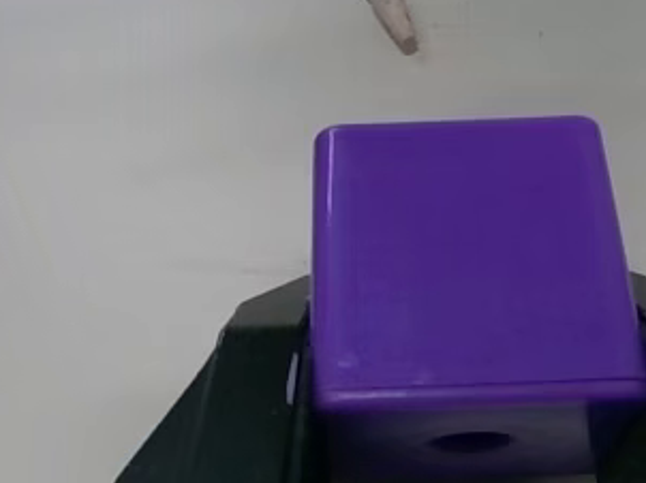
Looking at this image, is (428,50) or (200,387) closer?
(200,387)

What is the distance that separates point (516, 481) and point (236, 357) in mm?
38

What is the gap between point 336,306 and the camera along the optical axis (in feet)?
0.246

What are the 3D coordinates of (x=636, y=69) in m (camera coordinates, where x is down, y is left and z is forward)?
(-0.025, -0.046, 0.121)

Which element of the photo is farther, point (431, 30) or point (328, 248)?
point (431, 30)

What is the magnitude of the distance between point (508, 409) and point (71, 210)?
0.236ft

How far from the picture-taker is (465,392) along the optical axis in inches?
2.77

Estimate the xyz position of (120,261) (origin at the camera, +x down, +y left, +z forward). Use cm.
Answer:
(0.3, 2.7, 11.3)

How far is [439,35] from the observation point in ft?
0.426

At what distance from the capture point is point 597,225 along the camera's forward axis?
7.6 centimetres

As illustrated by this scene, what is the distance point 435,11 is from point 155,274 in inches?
2.41

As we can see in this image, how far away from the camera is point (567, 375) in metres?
0.070

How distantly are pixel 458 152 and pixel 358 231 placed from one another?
13 mm

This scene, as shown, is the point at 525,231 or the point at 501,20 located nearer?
the point at 525,231

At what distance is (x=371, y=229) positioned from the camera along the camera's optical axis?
0.256ft

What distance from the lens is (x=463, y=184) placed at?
7.9 cm

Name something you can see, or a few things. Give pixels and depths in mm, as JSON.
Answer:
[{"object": "small purple plastic cube", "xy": [473, 289], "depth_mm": 75}]

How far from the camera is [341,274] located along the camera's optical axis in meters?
0.076
